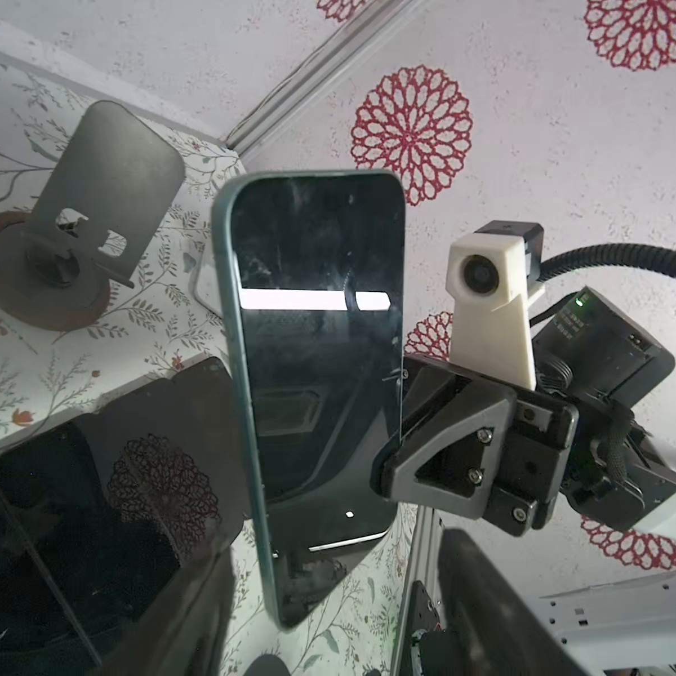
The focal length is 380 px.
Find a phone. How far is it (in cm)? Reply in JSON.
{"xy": [307, 233], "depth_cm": 10.7}
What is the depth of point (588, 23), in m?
0.554
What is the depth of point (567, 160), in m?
0.598
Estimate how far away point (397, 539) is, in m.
0.590
